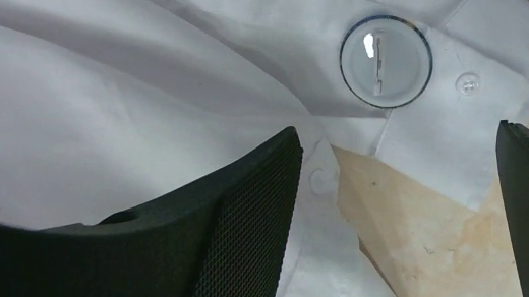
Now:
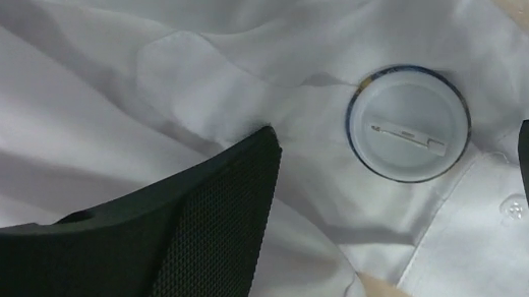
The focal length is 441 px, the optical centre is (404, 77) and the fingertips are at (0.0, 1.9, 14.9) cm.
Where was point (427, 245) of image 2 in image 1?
[395, 118]
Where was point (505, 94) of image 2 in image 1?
out of view
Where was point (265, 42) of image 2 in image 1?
out of view
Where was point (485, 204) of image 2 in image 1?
[442, 80]
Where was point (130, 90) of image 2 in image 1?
out of view
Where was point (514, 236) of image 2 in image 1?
[470, 112]
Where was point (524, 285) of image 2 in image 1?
[481, 155]
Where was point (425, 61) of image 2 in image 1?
out of view
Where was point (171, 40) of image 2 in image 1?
out of view
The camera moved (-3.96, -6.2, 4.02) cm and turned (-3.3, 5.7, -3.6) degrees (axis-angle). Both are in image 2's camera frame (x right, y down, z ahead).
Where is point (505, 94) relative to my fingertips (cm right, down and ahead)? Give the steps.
Same point in image 1: out of view, so can't triangulate
Depth by eye ≈ 15.0 cm
Right of the camera = (x − centre x) × depth / focal length = (505 − 404) × 15.0 / 441 = 3.4 cm
Down from the camera = (y − centre y) × depth / focal length = (94 − 77) × 15.0 / 441 = 0.6 cm
From the fingertips = (right, down, depth) − fingertips = (3.4, 0.6, 15.0) − (0.0, 1.9, 14.9) = (3.4, -1.3, 0.1) cm
Between the fingers? maybe
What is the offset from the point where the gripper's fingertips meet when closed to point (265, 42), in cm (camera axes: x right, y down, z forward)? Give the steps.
Same point in image 1: out of view, so can't triangulate
Depth by eye ≈ 13.2 cm
Right of the camera = (x − centre x) × depth / focal length = (265 − 404) × 13.2 / 441 = -4.2 cm
Down from the camera = (y − centre y) × depth / focal length = (42 − 77) × 13.2 / 441 = -1.0 cm
From the fingertips = (right, down, depth) − fingertips = (-4.2, -1.0, 13.2) − (0.0, 1.9, 14.9) = (-4.2, -2.9, -1.7) cm
Between the fingers? no
